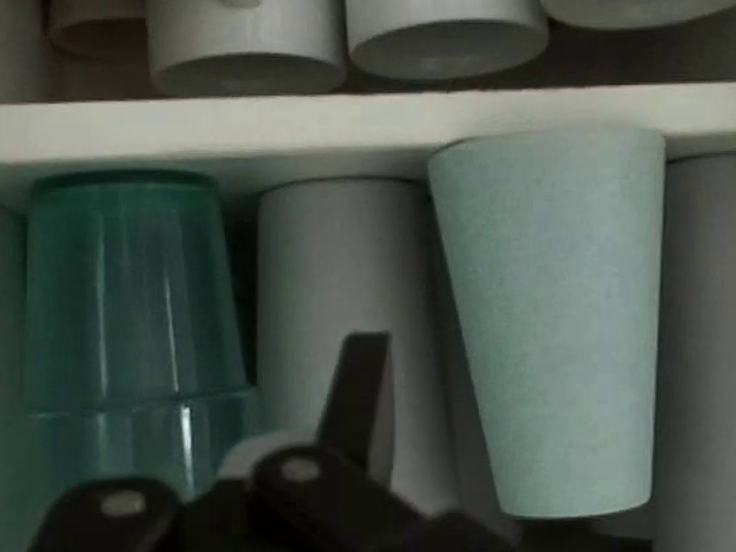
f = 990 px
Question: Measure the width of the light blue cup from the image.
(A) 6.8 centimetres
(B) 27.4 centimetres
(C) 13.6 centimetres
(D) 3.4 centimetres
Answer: (A) 6.8 centimetres

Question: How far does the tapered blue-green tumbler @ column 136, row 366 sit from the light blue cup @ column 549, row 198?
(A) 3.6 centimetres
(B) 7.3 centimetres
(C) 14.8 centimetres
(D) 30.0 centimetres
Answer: (C) 14.8 centimetres

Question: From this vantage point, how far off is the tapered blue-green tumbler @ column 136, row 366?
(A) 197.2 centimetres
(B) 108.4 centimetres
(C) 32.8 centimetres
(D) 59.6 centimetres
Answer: (C) 32.8 centimetres

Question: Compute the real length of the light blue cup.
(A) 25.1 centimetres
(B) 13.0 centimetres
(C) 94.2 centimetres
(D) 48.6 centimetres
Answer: (B) 13.0 centimetres

